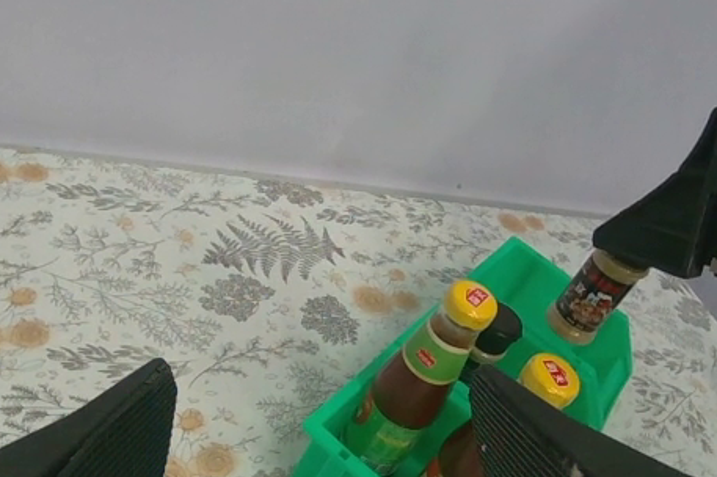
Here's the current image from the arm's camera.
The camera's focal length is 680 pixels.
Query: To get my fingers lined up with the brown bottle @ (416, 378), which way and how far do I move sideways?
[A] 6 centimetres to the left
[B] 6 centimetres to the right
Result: [B] 6 centimetres to the right
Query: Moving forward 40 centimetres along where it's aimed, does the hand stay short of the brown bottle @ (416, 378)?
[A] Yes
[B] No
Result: [B] No
